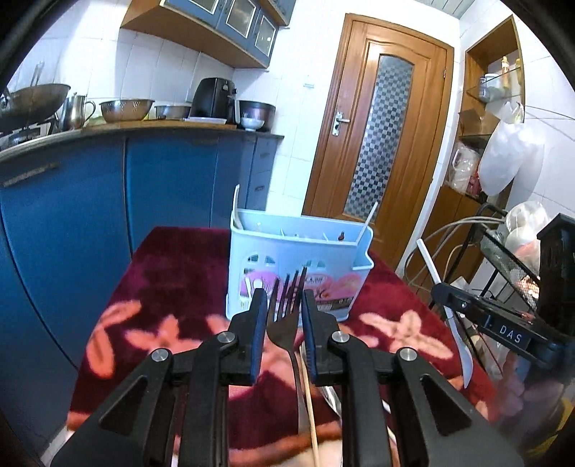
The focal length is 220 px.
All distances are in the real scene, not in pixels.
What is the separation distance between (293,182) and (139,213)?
48.68 inches

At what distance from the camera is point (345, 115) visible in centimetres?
133.9

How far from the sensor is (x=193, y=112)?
1.015 metres

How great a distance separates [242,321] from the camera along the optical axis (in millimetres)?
89

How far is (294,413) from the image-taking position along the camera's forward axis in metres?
0.173

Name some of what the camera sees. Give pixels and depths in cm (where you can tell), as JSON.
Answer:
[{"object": "wire rack", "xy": [503, 251]}, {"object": "wooden door", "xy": [381, 125], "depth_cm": 130.1}, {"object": "metal fork", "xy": [288, 309]}, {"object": "chopstick", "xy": [309, 406]}, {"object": "pale blue utensil box", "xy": [298, 273]}, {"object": "red flowered tablecloth", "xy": [180, 287], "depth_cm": 31.3}]

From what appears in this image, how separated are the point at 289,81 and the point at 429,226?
1445 millimetres

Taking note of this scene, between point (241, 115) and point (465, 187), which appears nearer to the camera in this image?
point (465, 187)

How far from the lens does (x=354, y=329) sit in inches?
11.78

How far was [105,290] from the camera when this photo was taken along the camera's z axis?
1.598 ft

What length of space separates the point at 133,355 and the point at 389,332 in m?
0.360

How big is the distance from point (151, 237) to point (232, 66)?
63.37 inches

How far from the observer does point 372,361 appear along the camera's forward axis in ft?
0.210

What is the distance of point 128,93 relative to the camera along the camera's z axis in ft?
2.253

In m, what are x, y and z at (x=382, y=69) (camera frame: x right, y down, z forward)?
(0.677, -1.214, 1.118)

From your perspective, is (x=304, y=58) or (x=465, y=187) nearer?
(x=465, y=187)

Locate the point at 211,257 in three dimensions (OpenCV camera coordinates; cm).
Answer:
(-14.7, 3.3, 40.8)

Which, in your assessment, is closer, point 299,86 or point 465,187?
point 465,187
